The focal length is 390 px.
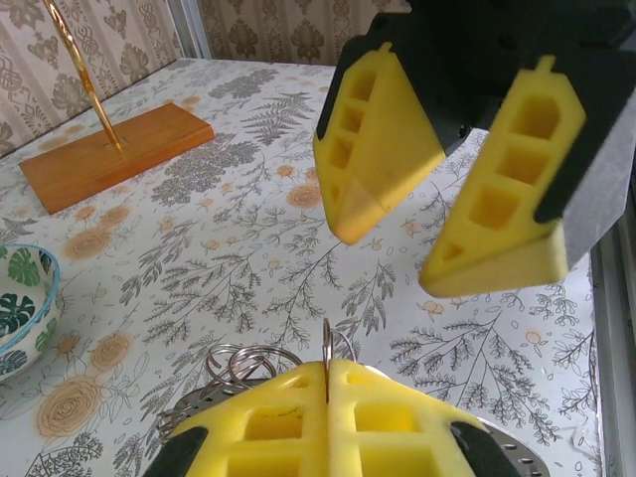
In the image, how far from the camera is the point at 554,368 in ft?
0.793

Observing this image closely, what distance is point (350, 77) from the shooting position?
13.4cm

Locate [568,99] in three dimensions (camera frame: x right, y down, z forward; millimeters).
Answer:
(56, -31, 86)

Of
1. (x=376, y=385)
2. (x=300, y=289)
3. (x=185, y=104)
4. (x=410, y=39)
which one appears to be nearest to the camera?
(x=376, y=385)

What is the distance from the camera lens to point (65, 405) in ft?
0.837

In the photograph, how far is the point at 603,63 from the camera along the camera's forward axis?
82 mm

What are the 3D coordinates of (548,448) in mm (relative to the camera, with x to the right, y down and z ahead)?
(124, 115, 210)

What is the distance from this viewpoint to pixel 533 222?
88mm

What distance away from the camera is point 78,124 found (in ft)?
1.927

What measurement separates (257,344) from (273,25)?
0.647 m

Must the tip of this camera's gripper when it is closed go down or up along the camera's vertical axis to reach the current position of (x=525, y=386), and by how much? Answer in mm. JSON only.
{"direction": "down", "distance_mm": 56}

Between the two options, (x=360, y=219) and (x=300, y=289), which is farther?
(x=300, y=289)

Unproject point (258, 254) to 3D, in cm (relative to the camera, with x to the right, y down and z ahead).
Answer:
(-5.5, 1.4, 34.2)

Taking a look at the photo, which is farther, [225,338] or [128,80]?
[128,80]

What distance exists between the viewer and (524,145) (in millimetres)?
91

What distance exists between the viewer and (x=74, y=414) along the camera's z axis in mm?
250

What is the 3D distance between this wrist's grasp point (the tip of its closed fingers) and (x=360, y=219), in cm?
6.3

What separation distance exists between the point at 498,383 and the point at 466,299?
0.065 meters

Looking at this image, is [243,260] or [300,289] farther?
[243,260]

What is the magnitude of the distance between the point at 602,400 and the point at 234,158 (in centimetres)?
41.1

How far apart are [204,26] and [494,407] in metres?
0.837

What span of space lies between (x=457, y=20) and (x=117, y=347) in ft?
0.966

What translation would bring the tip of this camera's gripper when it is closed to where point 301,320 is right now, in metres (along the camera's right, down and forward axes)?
(-0.016, 0.026, 0.193)

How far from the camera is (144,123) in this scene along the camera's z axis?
0.524 meters

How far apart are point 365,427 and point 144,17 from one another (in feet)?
2.733

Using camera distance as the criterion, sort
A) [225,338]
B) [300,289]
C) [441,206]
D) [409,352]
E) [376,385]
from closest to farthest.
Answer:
[376,385] < [409,352] < [225,338] < [300,289] < [441,206]

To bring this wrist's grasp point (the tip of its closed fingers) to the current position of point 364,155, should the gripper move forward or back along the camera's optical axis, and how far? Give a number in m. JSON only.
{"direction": "forward", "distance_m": 0.035}
